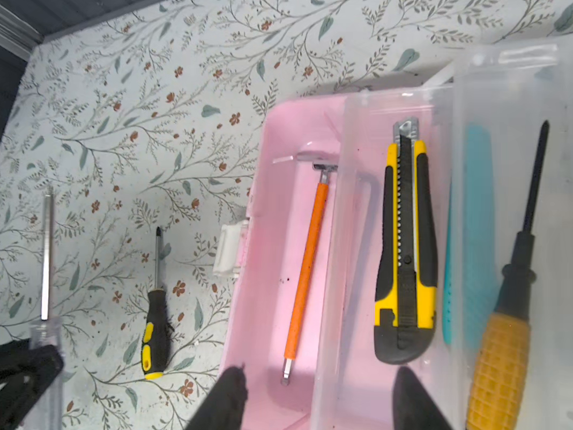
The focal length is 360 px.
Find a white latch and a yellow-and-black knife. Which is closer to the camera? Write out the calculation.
White latch: at (224, 264), depth ≈ 34.9 cm
Yellow-and-black knife: at (406, 282), depth ≈ 23.0 cm
Comparison: 23.0 < 34.9
Closer: yellow-and-black knife
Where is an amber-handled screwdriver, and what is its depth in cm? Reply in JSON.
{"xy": [499, 373], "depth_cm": 16.5}
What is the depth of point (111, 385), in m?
0.402
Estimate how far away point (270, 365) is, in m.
0.337
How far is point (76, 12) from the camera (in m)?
0.698
